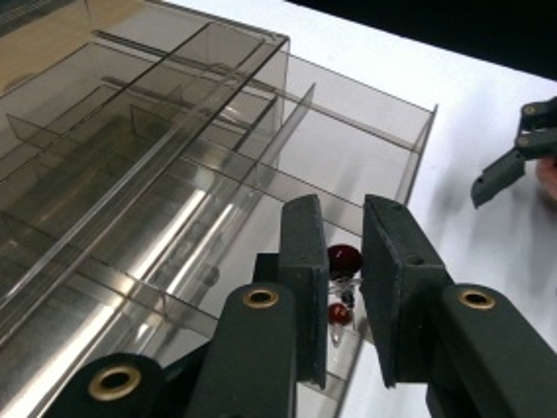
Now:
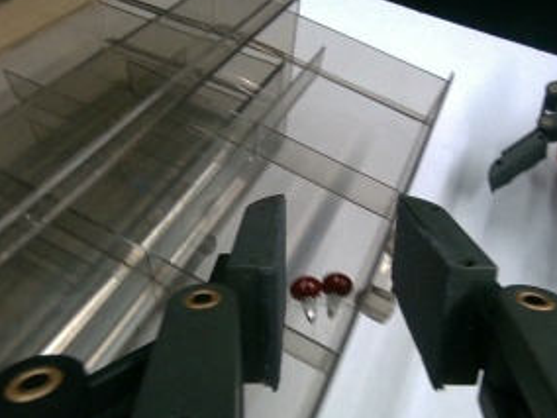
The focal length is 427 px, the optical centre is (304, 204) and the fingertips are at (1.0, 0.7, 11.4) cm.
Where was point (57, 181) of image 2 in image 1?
[78, 228]
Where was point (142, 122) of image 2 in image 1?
[154, 165]
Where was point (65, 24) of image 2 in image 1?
[62, 66]
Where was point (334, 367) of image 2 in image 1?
[344, 394]
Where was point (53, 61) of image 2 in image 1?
[51, 102]
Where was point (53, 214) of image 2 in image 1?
[76, 262]
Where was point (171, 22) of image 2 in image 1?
[173, 64]
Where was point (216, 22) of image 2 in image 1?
[210, 61]
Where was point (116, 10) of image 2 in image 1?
[113, 51]
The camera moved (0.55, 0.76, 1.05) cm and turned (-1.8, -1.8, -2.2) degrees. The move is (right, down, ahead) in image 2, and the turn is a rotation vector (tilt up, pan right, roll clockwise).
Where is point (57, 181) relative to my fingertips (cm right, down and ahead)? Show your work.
In image 1: (78, 228)
Lens distortion: small
With the camera's turn undone = (78, 228) rotated by (1.8, 1.8, 2.2) degrees = (95, 206)
Disparity in x = 95 - 57 = 38 px
Pixels from centre = 95 - 304 = -209 px
Depth = (focal length · move right - pixels from centre · move ahead) / disparity = (427 · 0.55 - (-209) · 1.05) / 38 = (234.85 - (-219.45)) / 38 = 454.3 / 38 = 12.0 cm
Right of the camera = (x - centre x) · depth / focal length = (57 - 304) · 12.0 / 427 = -6.9 cm
Down from the camera = (y - centre y) · depth / focal length = (181 - 204) · 12.0 / 427 = -0.6 cm
Offset = (right, down, depth) - fingertips = (-6.9, -0.6, 12.0) - (1.0, 0.7, 11.4) = (-7.9, -1.3, 0.6) cm
If I closed now, would that point be between the fingertips? no
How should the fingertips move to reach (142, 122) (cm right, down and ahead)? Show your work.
In image 1: (154, 165)
Lens distortion: small
With the camera's turn undone = (154, 165) rotated by (1.8, 1.8, 2.2) degrees = (170, 146)
Disparity in x = 170 - 142 = 28 px
Pixels from centre = 170 - 304 = -134 px
Depth = (focal length · move right - pixels from centre · move ahead) / disparity = (427 · 0.55 - (-134) · 1.05) / 28 = (234.85 - (-140.7)) / 28 = 375.55 / 28 = 13.4 cm
Right of the camera = (x - centre x) · depth / focal length = (142 - 304) · 13.4 / 427 = -5.1 cm
Down from the camera = (y - centre y) · depth / focal length = (122 - 204) · 13.4 / 427 = -2.6 cm
Offset = (right, down, depth) - fingertips = (-5.1, -2.6, 13.4) - (1.0, 0.7, 11.4) = (-6.1, -3.3, 2.0) cm
If I closed now, would that point be between the fingertips? no
